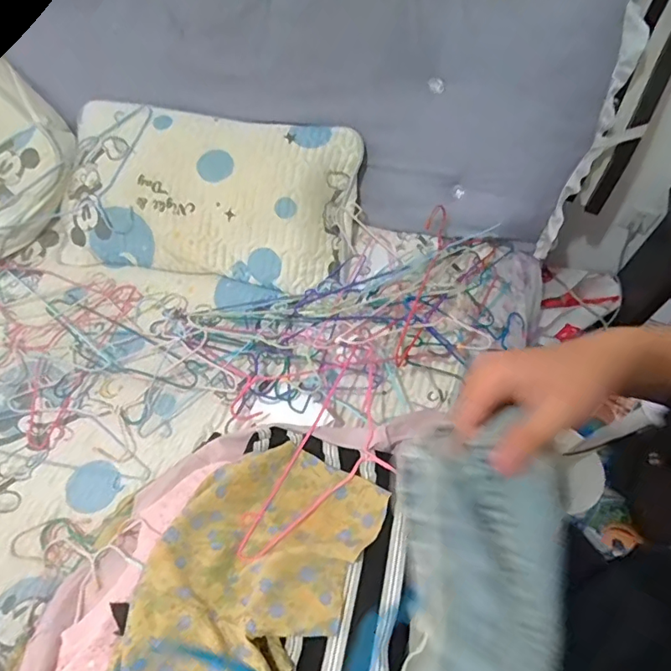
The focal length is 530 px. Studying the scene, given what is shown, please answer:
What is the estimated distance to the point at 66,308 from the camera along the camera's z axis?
1.10 m

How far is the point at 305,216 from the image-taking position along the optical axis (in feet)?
3.63

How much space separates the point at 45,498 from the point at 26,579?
0.430 ft

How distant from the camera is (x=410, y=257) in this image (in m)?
1.18

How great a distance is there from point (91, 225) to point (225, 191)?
29.9 cm

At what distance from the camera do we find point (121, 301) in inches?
43.95

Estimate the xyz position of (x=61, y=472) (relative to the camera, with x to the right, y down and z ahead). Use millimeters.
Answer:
(-480, 239, 929)

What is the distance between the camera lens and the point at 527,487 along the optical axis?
0.30m

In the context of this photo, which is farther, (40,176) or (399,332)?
(40,176)

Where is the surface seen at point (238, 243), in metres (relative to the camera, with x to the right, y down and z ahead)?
(-0.205, -0.194, 1.124)

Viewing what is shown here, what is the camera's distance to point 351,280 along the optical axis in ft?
3.77

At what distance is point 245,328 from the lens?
1.09m

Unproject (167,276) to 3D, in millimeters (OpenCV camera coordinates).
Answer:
(-366, -127, 1157)

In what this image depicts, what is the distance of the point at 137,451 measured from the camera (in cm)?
96.1

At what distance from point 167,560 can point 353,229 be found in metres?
0.77

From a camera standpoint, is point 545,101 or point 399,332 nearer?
point 399,332

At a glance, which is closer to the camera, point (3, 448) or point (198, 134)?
point (3, 448)

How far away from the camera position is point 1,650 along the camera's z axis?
786 mm

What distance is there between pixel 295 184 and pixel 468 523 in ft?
3.14

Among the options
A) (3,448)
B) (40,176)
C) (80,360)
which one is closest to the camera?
(3,448)

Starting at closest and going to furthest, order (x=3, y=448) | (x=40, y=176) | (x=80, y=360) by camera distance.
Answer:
(x=3, y=448)
(x=80, y=360)
(x=40, y=176)

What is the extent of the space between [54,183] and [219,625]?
962mm

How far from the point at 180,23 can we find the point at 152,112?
24.8cm
